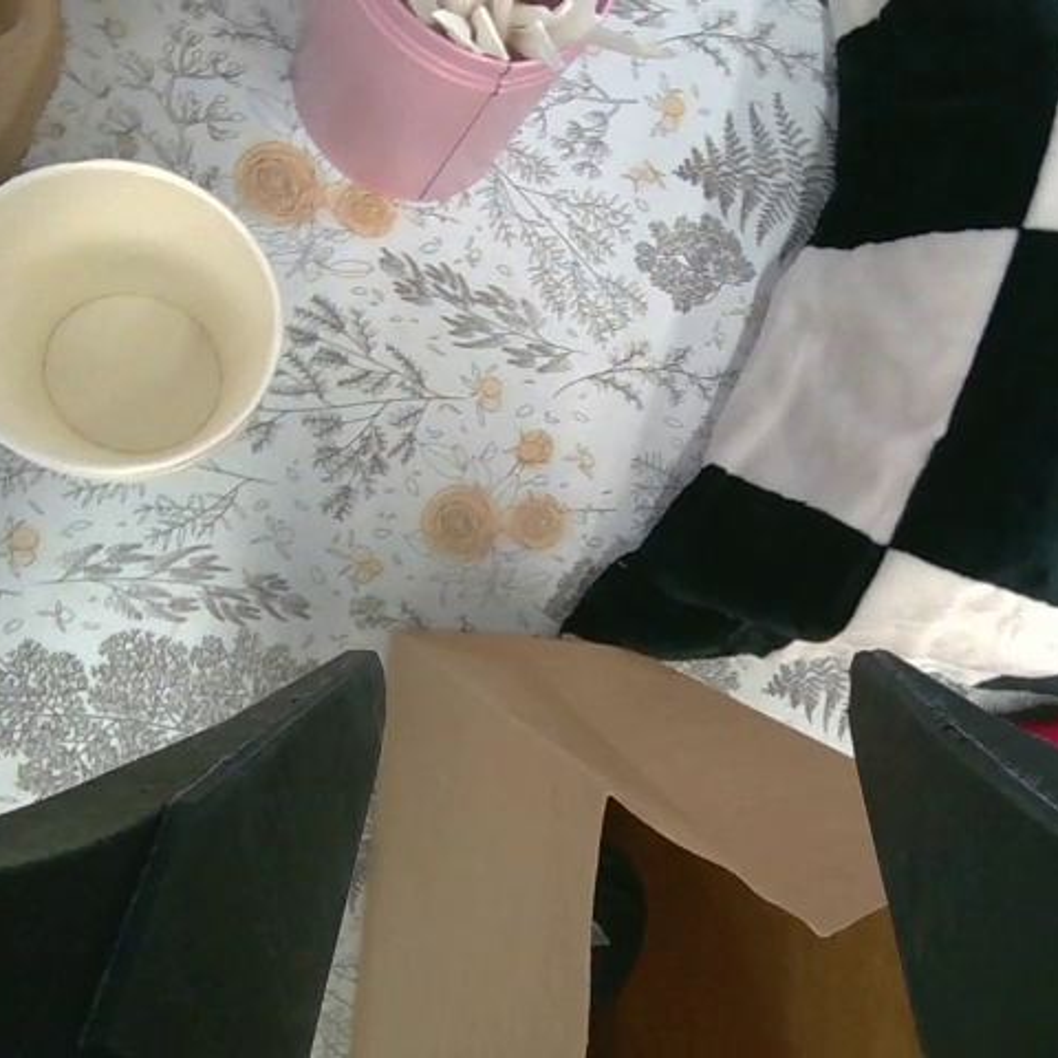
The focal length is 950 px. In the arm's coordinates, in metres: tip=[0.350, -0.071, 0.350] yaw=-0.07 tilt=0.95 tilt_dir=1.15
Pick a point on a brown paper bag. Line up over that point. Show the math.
Brown paper bag: pixel (783, 880)
Going straight down, the gripper lands at: (328, 576)
Error right in the picture ~ 0.057 m
Error up in the picture ~ -0.057 m
Picture right, in the arm's axes = (cos(yaw), sin(yaw)) = (cos(-0.07), sin(-0.07)) = (0.998, -0.070)
Picture up, in the arm's axes = (-sin(yaw), cos(yaw)) = (0.070, 0.998)
Move = error right * picture right + error up * picture up = 0.057 * (0.998, -0.070) + (-0.057) * (0.070, 0.998) = (0.053, -0.061) m
Target = tip + move = (0.350, -0.071) + (0.053, -0.061) = (0.403, -0.132) m
Distance to move = sqrt(0.053**2 + (-0.061)**2) = 0.081 m
Lined up already (within 0.02 m)? 0.081 >= 0.02, so no
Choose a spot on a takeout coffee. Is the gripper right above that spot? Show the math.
Takeout coffee: pixel (102, 296)
Going straight down, the gripper lands at: (328, 576)
Error right in the picture ~ -0.091 m
Error up in the picture ~ 0.108 m
Picture right, in the arm's axes = (cos(yaw), sin(yaw)) = (cos(-0.07), sin(-0.07)) = (0.998, -0.070)
Picture up, in the arm's axes = (-sin(yaw), cos(yaw)) = (0.070, 0.998)
Move = error right * picture right + error up * picture up = -0.091 * (0.998, -0.070) + 0.108 * (0.070, 0.998) = (-0.083, 0.114) m
Target = tip + move = (0.350, -0.071) + (-0.083, 0.114) = (0.267, 0.043) m
Distance to move = sqrt((-0.083)**2 + 0.114**2) = 0.141 m
Lined up (within 0.02 m)? 0.141 >= 0.02, so no
